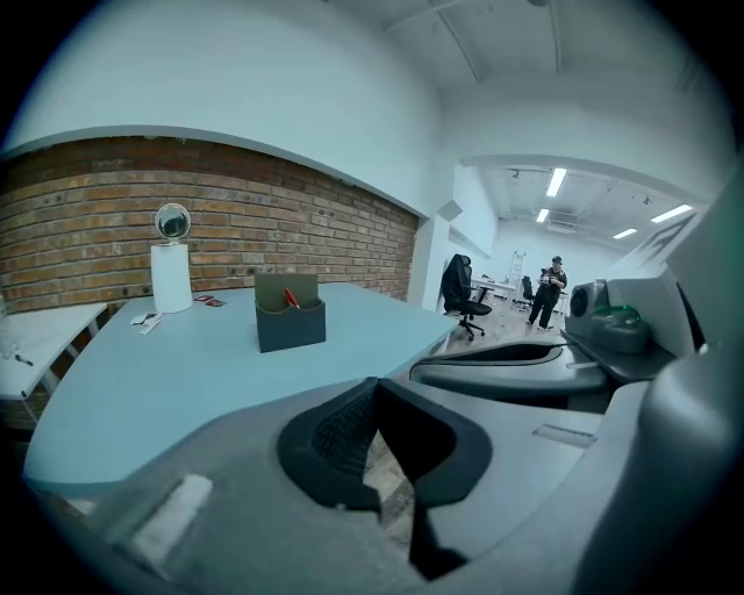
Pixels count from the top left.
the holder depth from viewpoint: 35.5 centimetres
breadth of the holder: 15.1 centimetres
